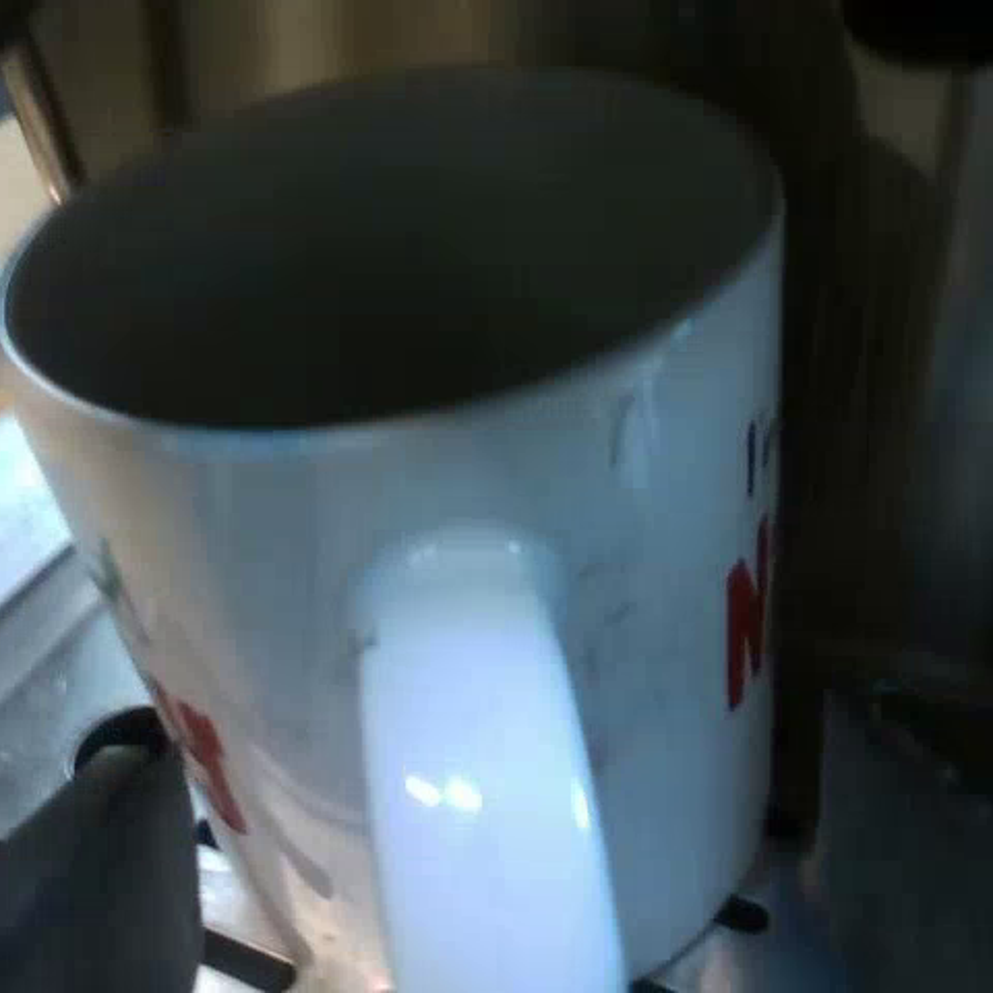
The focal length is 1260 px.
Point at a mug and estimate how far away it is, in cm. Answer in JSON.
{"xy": [396, 371], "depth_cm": 19.0}
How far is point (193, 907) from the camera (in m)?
0.125
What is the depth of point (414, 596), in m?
0.103
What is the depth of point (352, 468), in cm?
10.3
